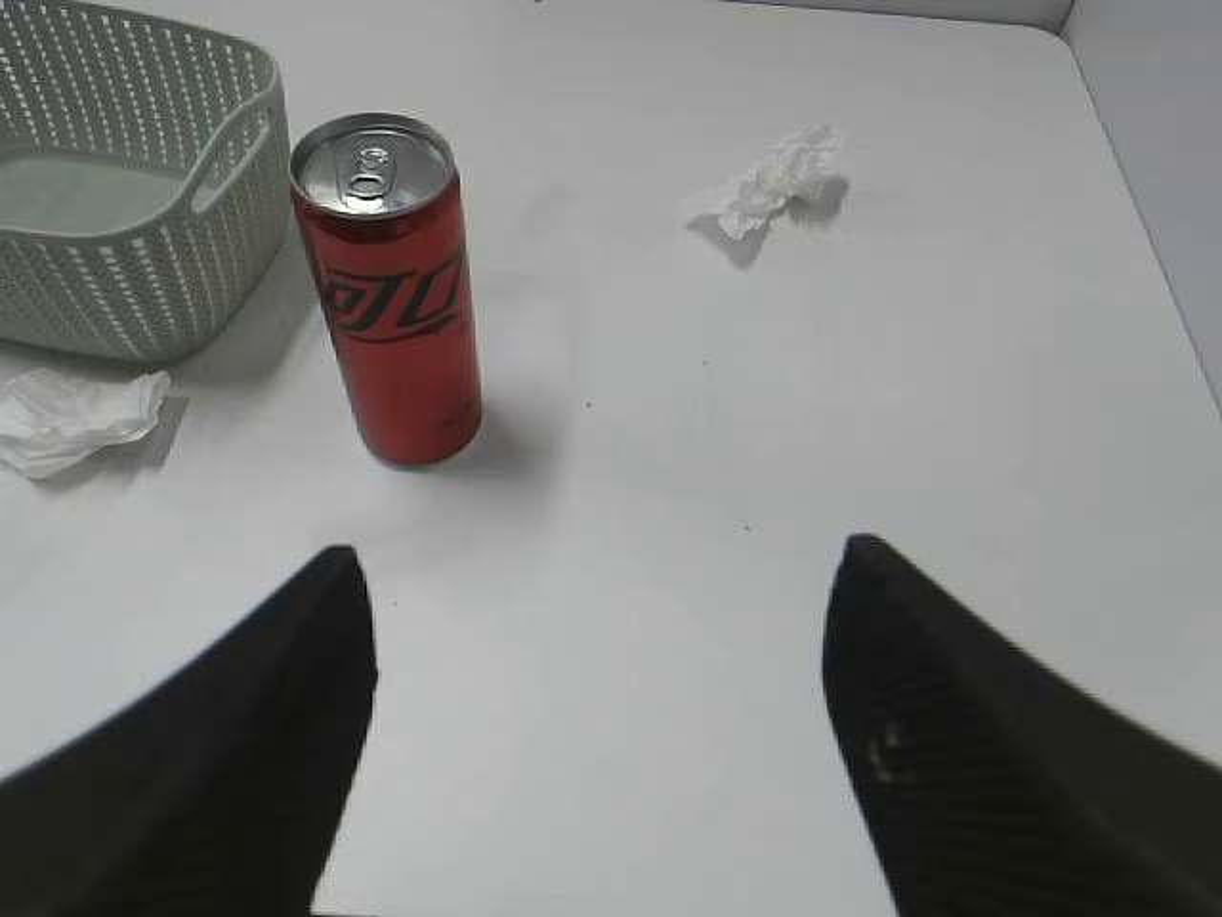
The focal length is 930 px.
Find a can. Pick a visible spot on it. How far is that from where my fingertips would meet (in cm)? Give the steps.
Where the fingertips would meet: pixel (606, 620), depth ≈ 12.1 cm
Can: pixel (375, 176), depth ≈ 29.9 cm
Forward = object depth - fingertip depth = 29.9 - 12.1 = 17.8 cm
Right of the fingertips ≈ -7.5 cm
Down from the fingertips ≈ -10.4 cm
Distance = √(forward² + right² + down²) = √(17.8² + (-7.5)² + (-10.4)²) = 21.9 cm
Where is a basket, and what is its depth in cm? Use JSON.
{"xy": [142, 123], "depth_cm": 49.0}
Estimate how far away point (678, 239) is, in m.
0.490
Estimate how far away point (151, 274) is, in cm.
37.4
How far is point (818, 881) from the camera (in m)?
0.303
